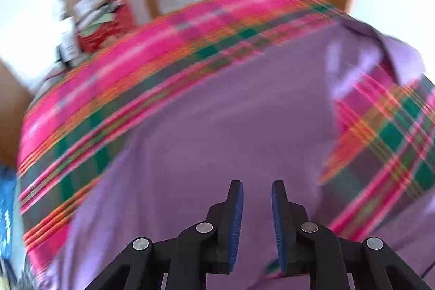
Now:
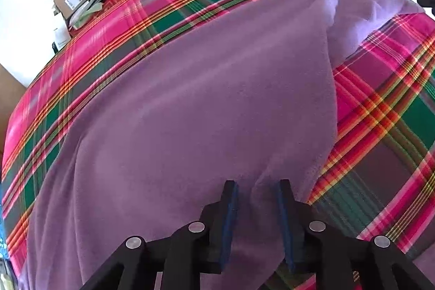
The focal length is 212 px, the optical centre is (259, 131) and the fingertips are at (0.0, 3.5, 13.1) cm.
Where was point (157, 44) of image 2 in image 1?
[203, 71]
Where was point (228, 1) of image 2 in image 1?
[254, 39]
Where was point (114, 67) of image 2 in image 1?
[164, 84]
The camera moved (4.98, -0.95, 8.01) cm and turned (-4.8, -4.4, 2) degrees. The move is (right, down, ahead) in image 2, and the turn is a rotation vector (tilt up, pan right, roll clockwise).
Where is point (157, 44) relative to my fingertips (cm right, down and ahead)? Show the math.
Same point in image 1: (203, 71)
Lens distortion: too large to triangulate
Depth ≈ 19.8 cm
Right of the camera ≈ -11.2 cm
Down from the camera ≈ -9.6 cm
From the fingertips = (right, down, depth) − fingertips = (-11.2, -9.6, 19.8) − (0.0, 3.5, 13.1) = (-11.2, -13.1, 6.7) cm
Between the fingers? no
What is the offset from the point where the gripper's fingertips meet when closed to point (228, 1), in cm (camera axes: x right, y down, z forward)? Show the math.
Same point in image 1: (254, 39)
Lens distortion: too large to triangulate
Depth ≈ 22.1 cm
Right of the camera ≈ -3.8 cm
Down from the camera ≈ -16.0 cm
From the fingertips = (right, down, depth) − fingertips = (-3.8, -16.0, 22.1) − (0.0, 3.5, 13.1) = (-3.8, -19.5, 9.0) cm
Between the fingers? no
